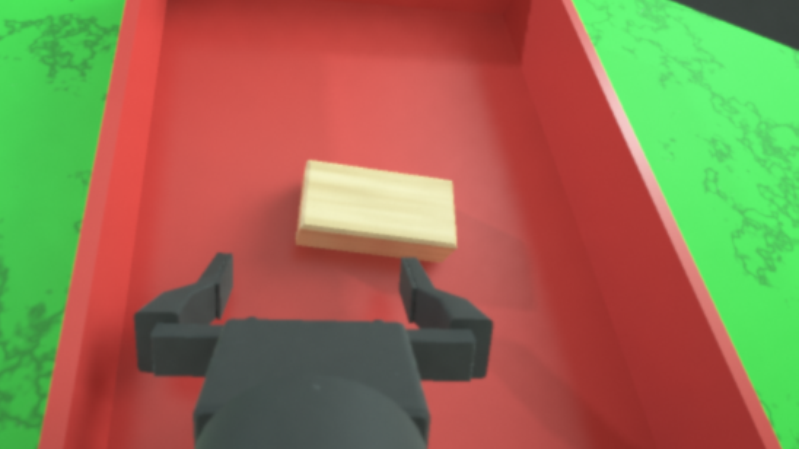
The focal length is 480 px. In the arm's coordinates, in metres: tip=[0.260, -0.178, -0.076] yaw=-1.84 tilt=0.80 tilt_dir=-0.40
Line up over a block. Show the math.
Block: pixel (376, 212)
Where the gripper would land if lowered vertically: (312, 282)
Error right in the image ≈ 0.022 m
Error up in the image ≈ 0.025 m
Image right, in the arm's axes = (cos(yaw), sin(yaw)) = (cos(-1.84), sin(-1.84)) = (-0.266, -0.964)
Image up, in the arm's axes = (-sin(yaw), cos(yaw)) = (0.964, -0.266)
Move = error right · image right + error up · image up = 0.022 · (-0.266, -0.964) + 0.025 · (0.964, -0.266) = (0.018, -0.028) m
Goal = tip + move = (0.260, -0.178) + (0.018, -0.028) = (0.278, -0.206) m
Distance to move = √(0.018² + (-0.028)²) = 0.033 m
Lined up already (within 0.02 m)? 0.033 ≥ 0.02, so no
